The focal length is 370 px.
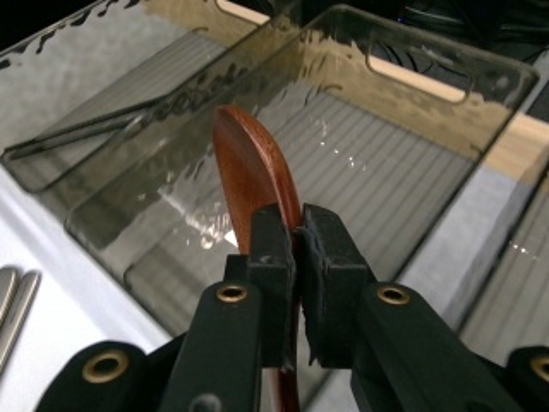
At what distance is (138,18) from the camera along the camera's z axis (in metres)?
0.36

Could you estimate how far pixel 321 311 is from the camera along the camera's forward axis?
73mm

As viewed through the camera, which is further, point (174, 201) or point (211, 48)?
point (211, 48)

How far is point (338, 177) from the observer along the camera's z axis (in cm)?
29.3

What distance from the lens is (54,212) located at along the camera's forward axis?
22.0 centimetres

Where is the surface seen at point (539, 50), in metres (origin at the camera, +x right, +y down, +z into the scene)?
(0.935, -0.550, 1.365)

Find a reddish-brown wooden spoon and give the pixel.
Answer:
[254, 175]

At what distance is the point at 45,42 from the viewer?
30.3cm

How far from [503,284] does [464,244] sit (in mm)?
33

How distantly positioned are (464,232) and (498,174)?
0.06 metres

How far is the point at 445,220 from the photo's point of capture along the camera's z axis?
0.885ft

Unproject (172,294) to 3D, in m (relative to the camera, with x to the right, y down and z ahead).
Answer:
(-0.068, 0.059, 0.246)

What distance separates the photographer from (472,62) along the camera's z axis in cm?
26.1

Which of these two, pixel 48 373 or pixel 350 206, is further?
pixel 350 206

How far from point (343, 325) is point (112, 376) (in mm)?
43

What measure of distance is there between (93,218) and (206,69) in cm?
12.7

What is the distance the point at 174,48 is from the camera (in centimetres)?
39.7

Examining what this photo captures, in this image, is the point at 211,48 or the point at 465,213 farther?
the point at 211,48
